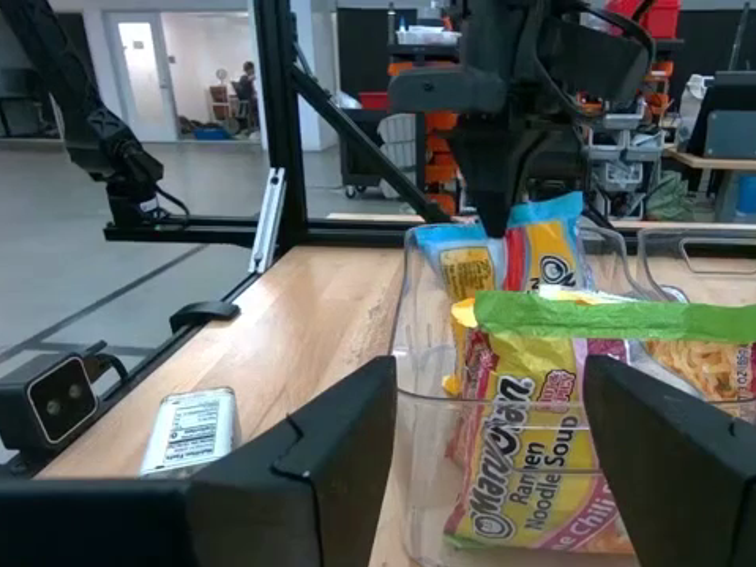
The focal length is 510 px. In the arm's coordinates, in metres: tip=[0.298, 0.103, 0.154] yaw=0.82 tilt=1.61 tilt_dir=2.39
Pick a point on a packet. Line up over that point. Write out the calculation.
Packet: at (537, 504)
Going straight down, the gripper lands: below the image
Offset right in the image ≈ 0.027 m
Offset up in the image ≈ 0.076 m
Image right, in the arm's axes = (cos(yaw), sin(yaw)) = (cos(0.82), sin(0.82)) = (0.682, 0.731)
Image up, in the arm's axes = (-sin(yaw), cos(yaw)) = (-0.731, 0.682)
Move = offset right · image right + offset up · image up = 0.027 · (0.682, 0.731) + 0.076 · (-0.731, 0.682) = (-0.037, 0.072) m
Goal = tip + move = (0.298, 0.103) + (-0.037, 0.072) = (0.261, 0.175) m
Length of the move = √((-0.037)² + 0.072²) = 0.081 m
Lined up before the move (within 0.02 m)? 0.081 ≥ 0.02, so no
